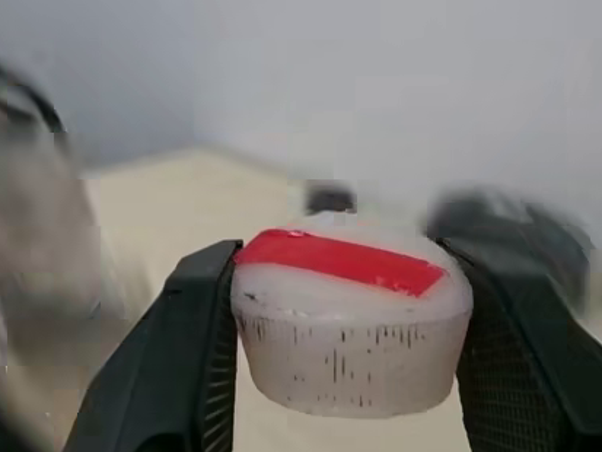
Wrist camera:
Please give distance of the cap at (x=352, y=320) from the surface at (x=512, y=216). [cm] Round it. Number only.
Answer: 56
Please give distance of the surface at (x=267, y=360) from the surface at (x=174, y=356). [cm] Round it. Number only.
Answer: 2
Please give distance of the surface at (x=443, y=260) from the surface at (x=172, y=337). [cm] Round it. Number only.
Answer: 4
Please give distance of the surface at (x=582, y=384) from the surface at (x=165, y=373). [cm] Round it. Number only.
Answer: 5
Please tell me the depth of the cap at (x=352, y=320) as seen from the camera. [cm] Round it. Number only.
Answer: 7
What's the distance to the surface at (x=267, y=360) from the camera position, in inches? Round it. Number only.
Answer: 3
